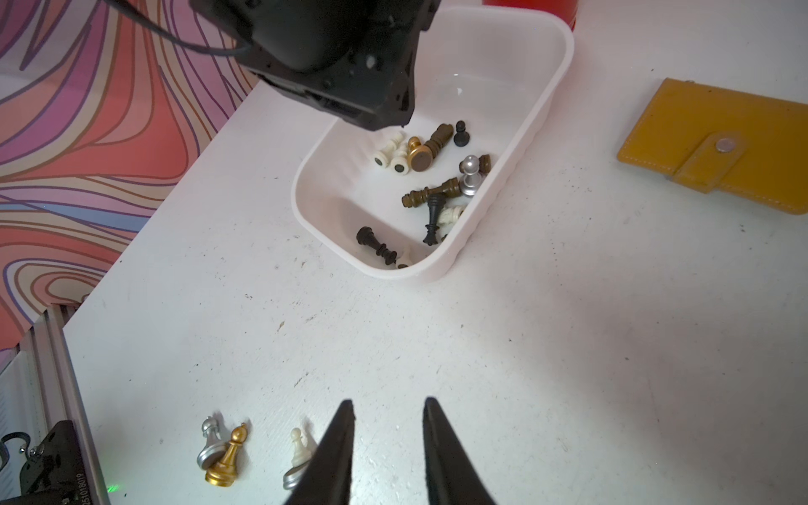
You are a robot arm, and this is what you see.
[request] Pushing the white pawn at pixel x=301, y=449 over toward the yellow wallet: left or right, camera view?
(a) left
(b) right
[reply] b
[request] Suppose wrapping paper unrolled sideways across the frame reached the yellow wallet first and the white pawn second. Which edge, right or left, did it start at?
(a) right
(b) left
[reply] a
[request] Sorting the yellow wallet and the white pawn by pixel row counted from the top, smallest first, which ends up first in the list: the yellow wallet or the white pawn?
(a) the yellow wallet
(b) the white pawn
[reply] a
[request] If the photo were flipped upside down, which of the yellow wallet or the white pawn would end up nearer the top edge?
(a) the white pawn
(b) the yellow wallet
[reply] a
